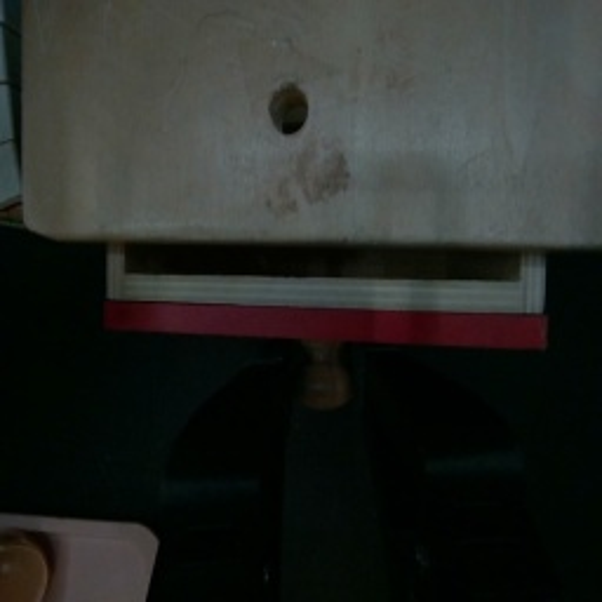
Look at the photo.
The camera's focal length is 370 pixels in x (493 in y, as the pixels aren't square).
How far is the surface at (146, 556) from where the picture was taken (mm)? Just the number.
203

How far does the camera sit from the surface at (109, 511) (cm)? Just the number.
21.0

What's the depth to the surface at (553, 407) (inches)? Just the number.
6.5

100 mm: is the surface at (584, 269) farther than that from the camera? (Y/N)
Y

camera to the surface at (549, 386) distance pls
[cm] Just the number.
16.5

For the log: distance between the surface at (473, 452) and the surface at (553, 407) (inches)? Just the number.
4.9

